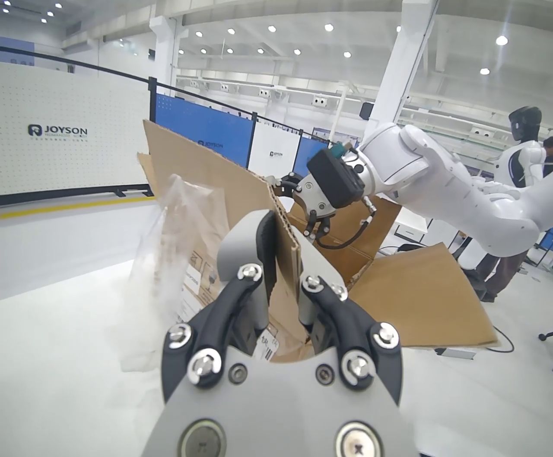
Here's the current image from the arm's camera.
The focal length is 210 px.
Q1. Report the depth difference of the point at column 296, row 101 with respect to the point at column 358, row 233. Use feet. Just the number.
A1. 26.7

Q2. Give me the range from the camera to the point at column 122, row 151. Use feet. Just the number.
A2. 6.3

Q3. Depth order question: does the point at column 229, row 144 come after the point at column 379, row 101 going away from the camera? Write 1 for yes and 0 for no.
A3. 0

